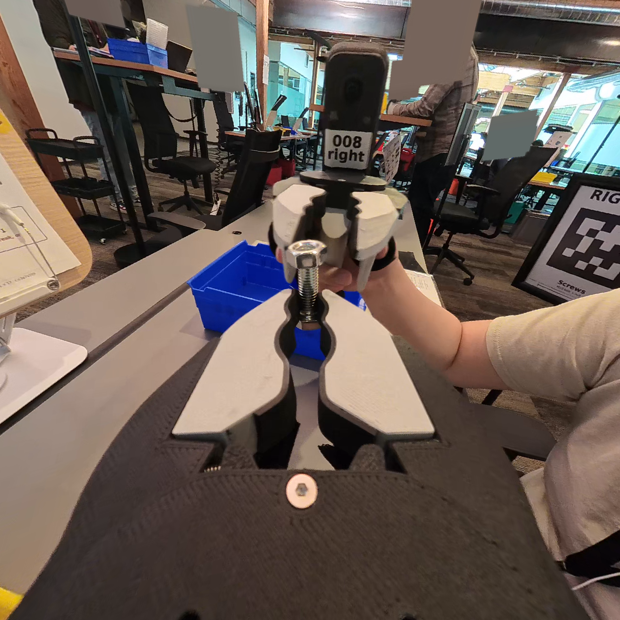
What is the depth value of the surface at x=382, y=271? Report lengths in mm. roughly 303 mm
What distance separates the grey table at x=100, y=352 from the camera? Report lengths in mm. roughly 412 mm
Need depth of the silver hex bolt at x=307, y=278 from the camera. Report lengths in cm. roughly 12 cm
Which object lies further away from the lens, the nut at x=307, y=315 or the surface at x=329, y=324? the nut at x=307, y=315
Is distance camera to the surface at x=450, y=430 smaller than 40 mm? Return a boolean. false
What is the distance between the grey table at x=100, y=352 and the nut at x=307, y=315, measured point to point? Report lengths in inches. roughly 17 in
